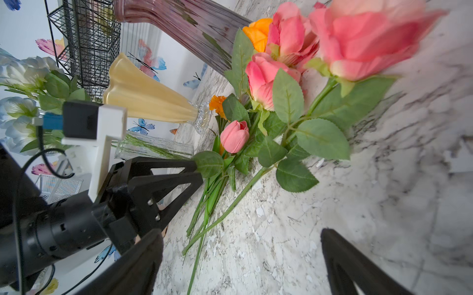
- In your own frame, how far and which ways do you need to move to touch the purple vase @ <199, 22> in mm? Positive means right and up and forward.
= [-62, 133, 244]
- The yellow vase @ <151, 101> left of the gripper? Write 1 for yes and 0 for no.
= 1
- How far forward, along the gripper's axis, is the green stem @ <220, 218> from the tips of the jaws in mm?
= 151
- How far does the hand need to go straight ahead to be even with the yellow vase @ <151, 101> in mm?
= 314
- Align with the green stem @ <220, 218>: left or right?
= left
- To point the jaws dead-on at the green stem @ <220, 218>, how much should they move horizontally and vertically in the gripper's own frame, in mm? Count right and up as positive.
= [-33, -155]
